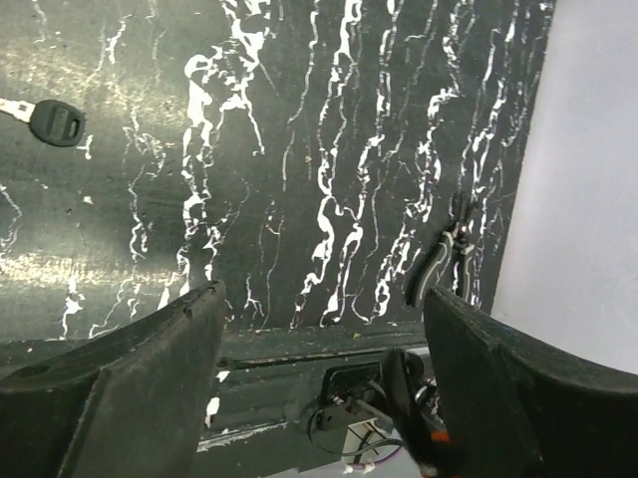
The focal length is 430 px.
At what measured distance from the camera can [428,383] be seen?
1.594ft

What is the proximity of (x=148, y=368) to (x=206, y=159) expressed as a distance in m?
0.27

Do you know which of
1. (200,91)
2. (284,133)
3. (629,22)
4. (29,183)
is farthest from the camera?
(629,22)

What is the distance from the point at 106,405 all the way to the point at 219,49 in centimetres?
30.9

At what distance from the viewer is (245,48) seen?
0.34 meters

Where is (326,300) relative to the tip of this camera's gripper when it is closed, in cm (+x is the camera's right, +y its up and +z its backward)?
(0.7, -4.4, -29.4)

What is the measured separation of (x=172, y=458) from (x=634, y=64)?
738mm

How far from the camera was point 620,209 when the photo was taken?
22.78 inches

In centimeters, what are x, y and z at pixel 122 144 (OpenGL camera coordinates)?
(-13.4, 6.4, -29.6)

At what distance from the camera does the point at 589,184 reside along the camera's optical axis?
2.009 ft

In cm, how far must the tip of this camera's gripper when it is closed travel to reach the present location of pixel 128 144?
21.6

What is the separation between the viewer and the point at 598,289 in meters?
0.59

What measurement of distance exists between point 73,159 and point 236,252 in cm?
13.9

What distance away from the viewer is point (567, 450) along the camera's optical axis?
0.06m

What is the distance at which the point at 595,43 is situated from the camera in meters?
0.62

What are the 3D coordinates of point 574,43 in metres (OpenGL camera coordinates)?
(0.392, 0.300, -0.647)

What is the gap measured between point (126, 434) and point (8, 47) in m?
0.27

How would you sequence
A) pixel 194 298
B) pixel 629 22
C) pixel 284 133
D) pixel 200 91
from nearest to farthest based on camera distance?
pixel 194 298 → pixel 200 91 → pixel 284 133 → pixel 629 22

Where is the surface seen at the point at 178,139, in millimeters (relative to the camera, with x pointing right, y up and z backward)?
(-103, 73, -320)

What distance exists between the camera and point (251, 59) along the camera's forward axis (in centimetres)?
34.5

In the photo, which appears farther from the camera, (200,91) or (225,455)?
(225,455)

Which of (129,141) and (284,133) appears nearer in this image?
(129,141)

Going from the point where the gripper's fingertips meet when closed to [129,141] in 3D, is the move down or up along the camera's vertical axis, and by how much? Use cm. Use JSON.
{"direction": "up", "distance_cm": 8.6}

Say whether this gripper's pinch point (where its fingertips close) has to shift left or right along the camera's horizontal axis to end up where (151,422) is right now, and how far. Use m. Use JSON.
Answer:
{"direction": "left", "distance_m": 0.037}

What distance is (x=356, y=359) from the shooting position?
48.5 cm

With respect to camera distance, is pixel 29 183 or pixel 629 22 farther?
pixel 629 22

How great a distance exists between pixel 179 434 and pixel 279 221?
0.29 metres
